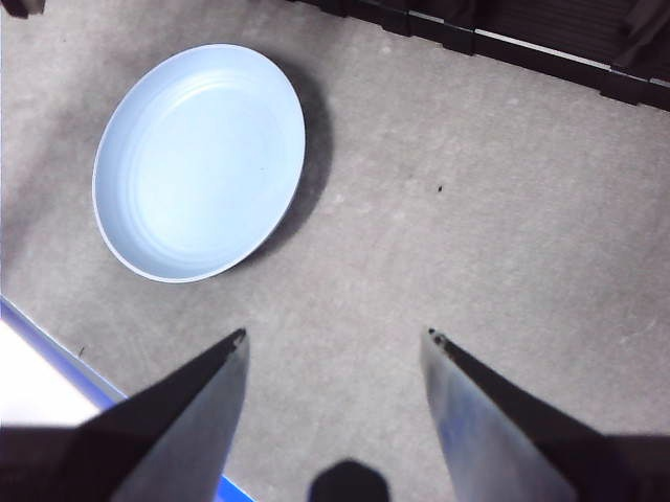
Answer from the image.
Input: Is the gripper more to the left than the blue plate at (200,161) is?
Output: No.
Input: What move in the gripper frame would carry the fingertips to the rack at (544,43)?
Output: Go 0.134m to the right, 0.086m up and 0.227m forward.
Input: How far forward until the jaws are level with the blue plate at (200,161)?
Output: The blue plate at (200,161): 0.291m.
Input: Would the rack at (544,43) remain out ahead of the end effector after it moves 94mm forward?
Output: Yes.
